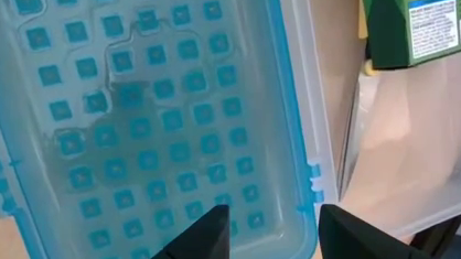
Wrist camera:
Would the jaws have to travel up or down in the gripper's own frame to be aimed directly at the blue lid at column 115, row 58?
Up.
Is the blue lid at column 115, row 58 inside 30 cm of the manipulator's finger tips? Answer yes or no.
Yes.
